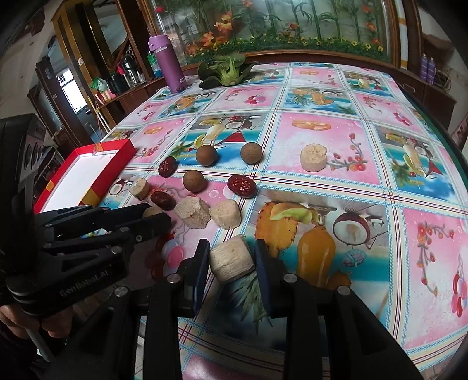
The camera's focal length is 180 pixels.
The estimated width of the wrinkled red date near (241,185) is 0.7 in.
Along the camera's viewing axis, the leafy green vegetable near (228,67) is 13.9 in out.
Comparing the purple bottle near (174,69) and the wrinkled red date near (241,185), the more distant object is the purple bottle.
